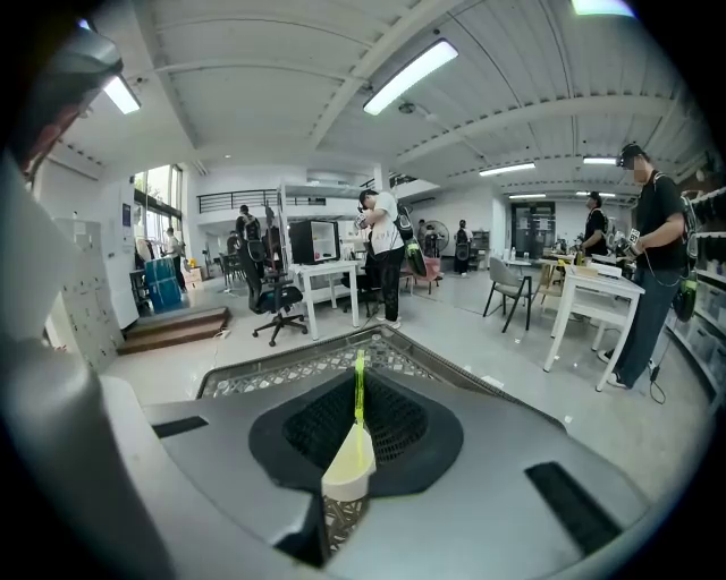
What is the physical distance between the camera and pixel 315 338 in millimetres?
1671

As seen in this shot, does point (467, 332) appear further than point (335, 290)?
No

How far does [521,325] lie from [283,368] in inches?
92.46

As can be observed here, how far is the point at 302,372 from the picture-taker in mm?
414

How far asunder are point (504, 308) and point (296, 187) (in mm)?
3192

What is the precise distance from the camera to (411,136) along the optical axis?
7.692 feet

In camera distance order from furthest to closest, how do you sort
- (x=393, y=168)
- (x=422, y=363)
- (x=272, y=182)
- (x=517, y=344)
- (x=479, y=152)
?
(x=272, y=182), (x=393, y=168), (x=479, y=152), (x=517, y=344), (x=422, y=363)

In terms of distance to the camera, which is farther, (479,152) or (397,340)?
(479,152)

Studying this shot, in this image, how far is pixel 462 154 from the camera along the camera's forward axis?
2.70 metres

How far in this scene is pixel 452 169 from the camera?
11.217 feet

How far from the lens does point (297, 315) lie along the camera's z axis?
2.05m

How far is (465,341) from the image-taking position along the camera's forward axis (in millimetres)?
1465

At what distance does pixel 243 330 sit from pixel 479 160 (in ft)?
17.50

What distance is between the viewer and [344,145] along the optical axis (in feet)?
8.52

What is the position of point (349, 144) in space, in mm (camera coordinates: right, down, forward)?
(-243, -2582, 2579)

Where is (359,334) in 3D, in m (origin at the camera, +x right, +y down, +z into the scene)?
(-0.015, 0.170, 0.583)

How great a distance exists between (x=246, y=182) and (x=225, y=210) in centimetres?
146.2
